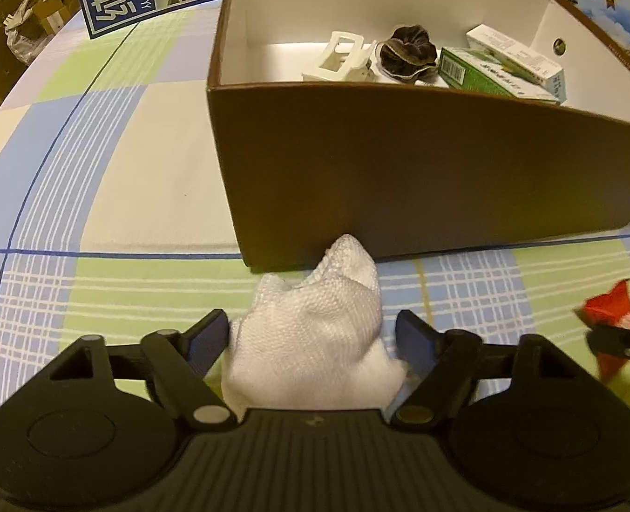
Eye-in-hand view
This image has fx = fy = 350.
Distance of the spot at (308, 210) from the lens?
Along the camera's viewing axis, the spot at (308, 210) is 14.4 centimetres out.

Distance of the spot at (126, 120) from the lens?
Along the camera's viewing axis, the spot at (126, 120) is 24.1 centimetres out.

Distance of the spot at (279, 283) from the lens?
Along the camera's viewing axis, the spot at (279, 283) is 14.1 centimetres out.

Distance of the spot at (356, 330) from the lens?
Along the camera's viewing axis, the spot at (356, 330) is 13.7 centimetres out.

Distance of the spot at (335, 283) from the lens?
Along the camera's viewing axis, the spot at (335, 283) is 13.5 centimetres out.

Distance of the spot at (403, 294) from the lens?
Along the camera's viewing axis, the spot at (403, 294) is 19.5 centimetres out.

